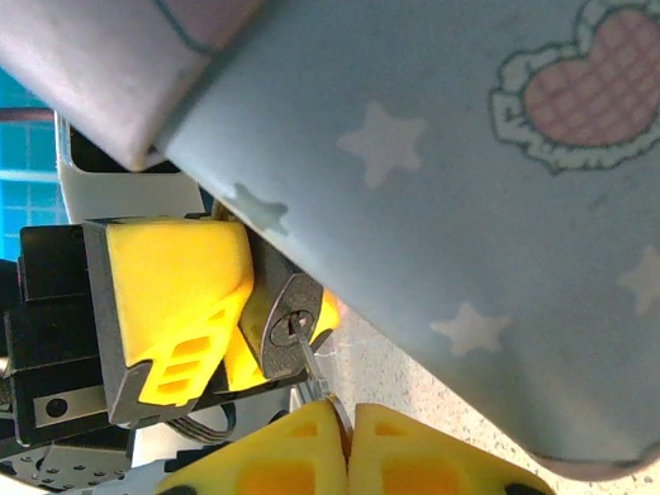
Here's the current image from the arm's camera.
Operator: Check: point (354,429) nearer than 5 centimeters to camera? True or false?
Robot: false
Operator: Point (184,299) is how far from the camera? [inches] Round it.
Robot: 4 inches
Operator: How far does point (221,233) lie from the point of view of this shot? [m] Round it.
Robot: 0.11 meters
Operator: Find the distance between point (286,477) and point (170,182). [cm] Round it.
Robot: 14 centimeters
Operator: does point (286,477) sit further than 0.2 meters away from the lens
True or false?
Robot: false
